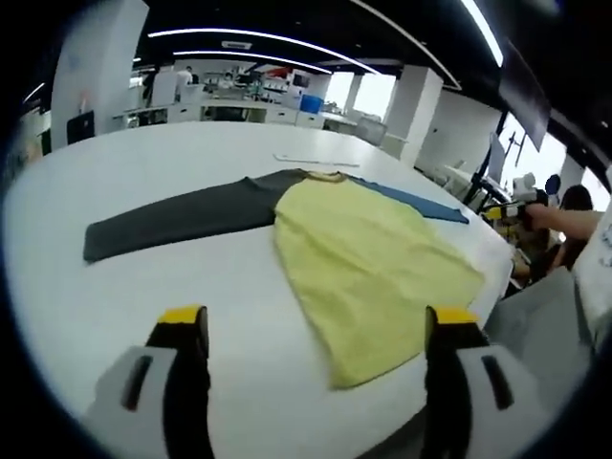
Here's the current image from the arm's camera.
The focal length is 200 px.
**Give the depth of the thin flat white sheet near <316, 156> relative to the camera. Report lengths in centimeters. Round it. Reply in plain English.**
From the lens, the thin flat white sheet near <316, 156> is about 64 cm away.

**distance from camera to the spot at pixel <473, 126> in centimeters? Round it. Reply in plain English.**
The camera sees the spot at pixel <473, 126> at a depth of 322 cm.

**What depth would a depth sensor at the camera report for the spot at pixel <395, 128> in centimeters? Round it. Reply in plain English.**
The distance from the camera to the spot at pixel <395, 128> is 394 cm.

